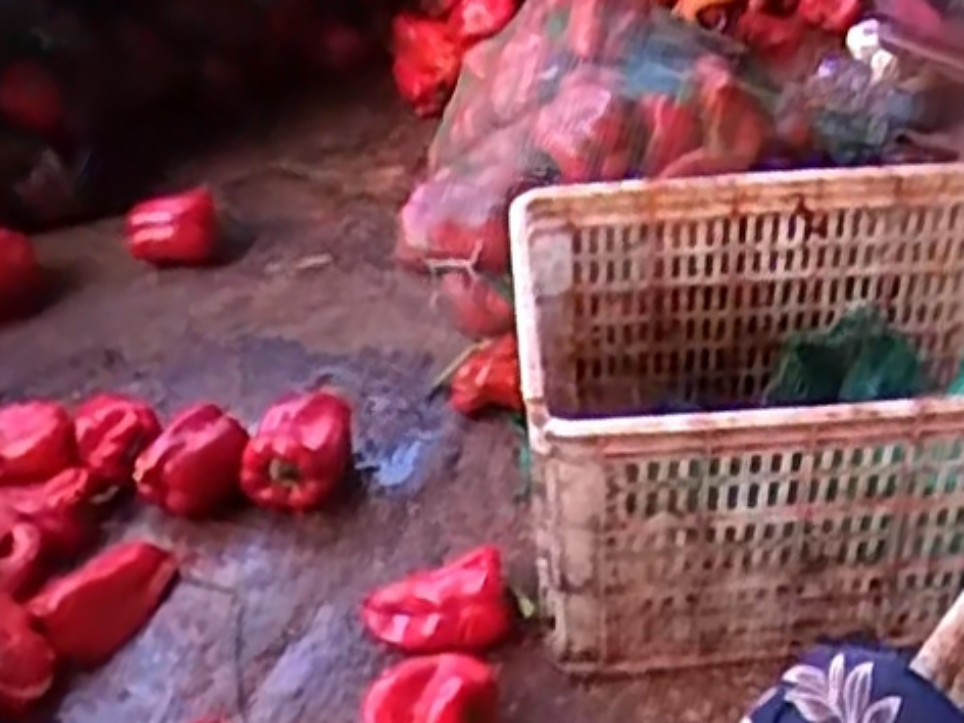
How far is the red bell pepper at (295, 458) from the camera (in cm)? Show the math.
Edge pixels: (300, 394), (300, 512)
Actual span: about 11.7 cm
Span in pixels = 512 - 394 = 118 px
Focal length: about 1330 px
Distance = focal length * actual span / span in pixels = 1330 * 11.7 / 118 = 131.9 cm
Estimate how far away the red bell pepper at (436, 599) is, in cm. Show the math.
Edge pixels: (370, 634), (505, 579)
Actual span: about 12.9 cm
Span in pixels = sqrt((505 - 370)^2 + (634 - 579)^2) = 146 px
Distance = focal length * actual span / span in pixels = 1330 * 12.9 / 146 = 117.5 cm
